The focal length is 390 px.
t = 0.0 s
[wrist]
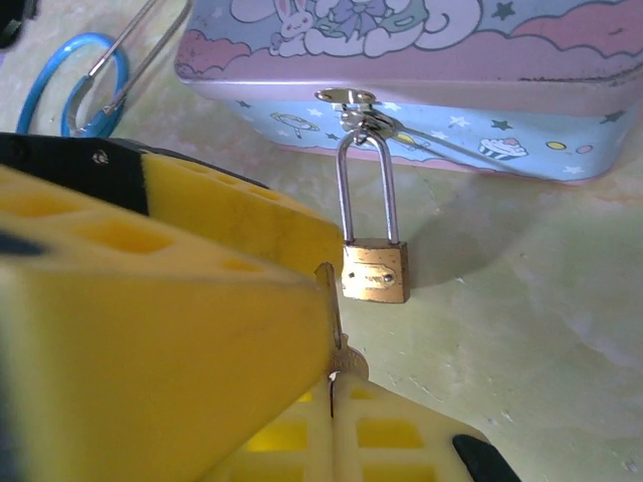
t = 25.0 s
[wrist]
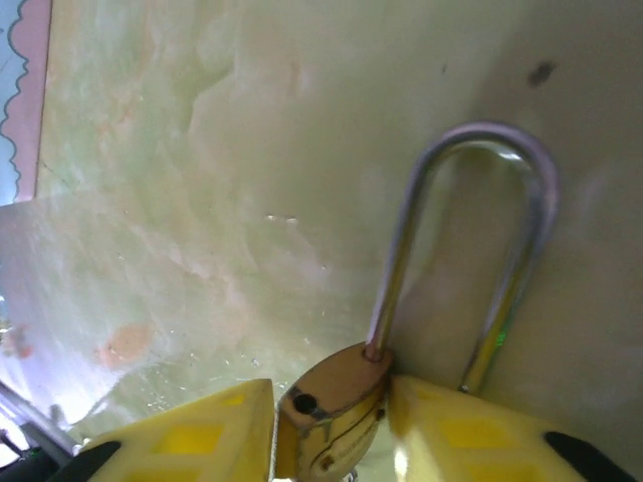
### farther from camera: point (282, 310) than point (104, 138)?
no

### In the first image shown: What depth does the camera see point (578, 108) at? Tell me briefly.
Somewhere near 10.1 cm.

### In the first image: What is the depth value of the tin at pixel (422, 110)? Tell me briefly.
The tin at pixel (422, 110) sits about 13.2 cm away.

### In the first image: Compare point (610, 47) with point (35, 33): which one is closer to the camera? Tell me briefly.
Point (610, 47) is closer.

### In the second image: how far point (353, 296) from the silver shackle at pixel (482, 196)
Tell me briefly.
I get 3.9 cm.

